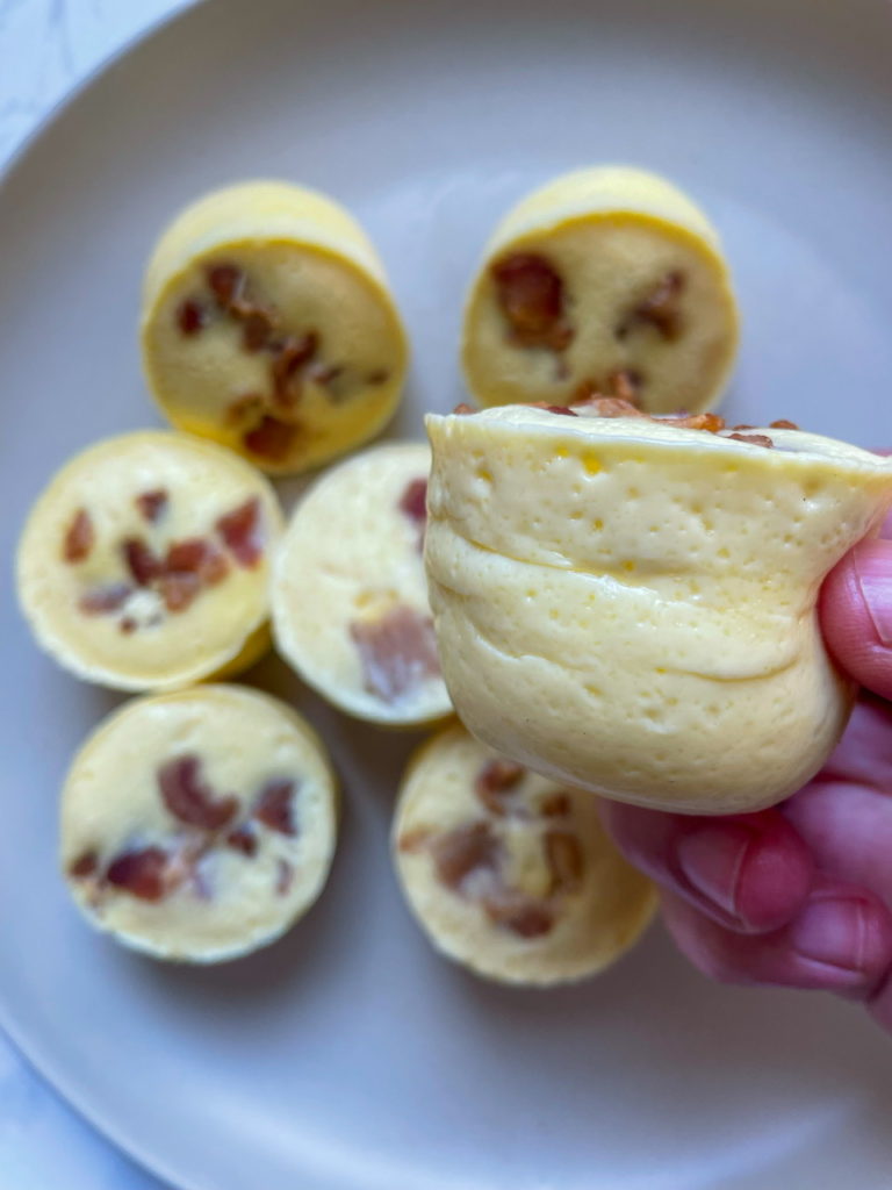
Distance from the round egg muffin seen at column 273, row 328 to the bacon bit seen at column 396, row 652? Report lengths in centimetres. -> Measured point to point, the bacon bit seen at column 396, row 652 and the round egg muffin seen at column 273, row 328 are 5.9 centimetres apart.
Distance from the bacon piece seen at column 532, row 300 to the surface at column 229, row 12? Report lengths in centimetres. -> Measured point to point, the surface at column 229, row 12 and the bacon piece seen at column 532, row 300 are 7.3 centimetres apart.
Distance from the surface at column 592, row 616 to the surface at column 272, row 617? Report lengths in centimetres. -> Measured point to point, the surface at column 272, row 617 and the surface at column 592, row 616 are 9.4 centimetres apart.
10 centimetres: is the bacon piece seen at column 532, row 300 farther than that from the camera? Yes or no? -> Yes.
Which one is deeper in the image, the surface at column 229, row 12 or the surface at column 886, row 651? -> Seen from the camera, of the surface at column 886, row 651 and the surface at column 229, row 12 the further one is the surface at column 229, row 12.
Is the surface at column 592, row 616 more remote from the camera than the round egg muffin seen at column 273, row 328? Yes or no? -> No.
